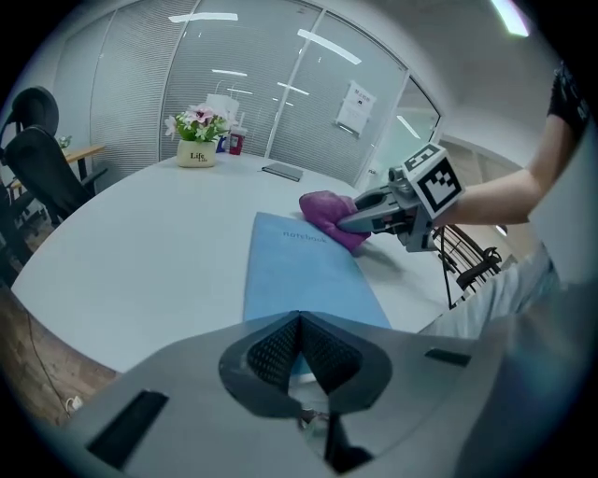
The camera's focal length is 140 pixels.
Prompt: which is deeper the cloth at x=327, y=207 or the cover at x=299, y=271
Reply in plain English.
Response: Between the cover at x=299, y=271 and the cloth at x=327, y=207, the one that lies farther from the camera is the cloth.

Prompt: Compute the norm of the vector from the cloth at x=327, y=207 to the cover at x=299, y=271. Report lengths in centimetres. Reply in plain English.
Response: The straight-line distance between the cloth at x=327, y=207 and the cover at x=299, y=271 is 12.9 centimeters.

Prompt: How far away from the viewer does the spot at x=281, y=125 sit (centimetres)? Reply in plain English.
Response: Seen from the camera, the spot at x=281, y=125 lies at a depth of 109.9 centimeters.

